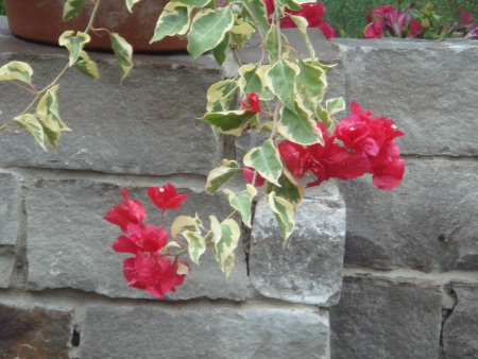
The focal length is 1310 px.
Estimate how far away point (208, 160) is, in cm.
181.4
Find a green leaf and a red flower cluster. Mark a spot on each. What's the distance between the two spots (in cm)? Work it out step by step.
Green leaf: pixel (51, 117), depth ≈ 162.0 cm
Red flower cluster: pixel (350, 151), depth ≈ 160.9 cm
Offset across the image ≈ 37.1 cm
Depth offset = 162.0 − 160.9 = 1.1 cm
Distance = √(offset across the image² + depth offset²) = √(37.1² + 1.1²) = 37.1 cm
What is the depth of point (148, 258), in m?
1.541
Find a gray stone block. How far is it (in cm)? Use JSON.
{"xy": [90, 241], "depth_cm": 183.6}
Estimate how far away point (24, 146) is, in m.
1.818
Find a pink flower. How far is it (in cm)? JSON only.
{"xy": [153, 273], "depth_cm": 153.8}
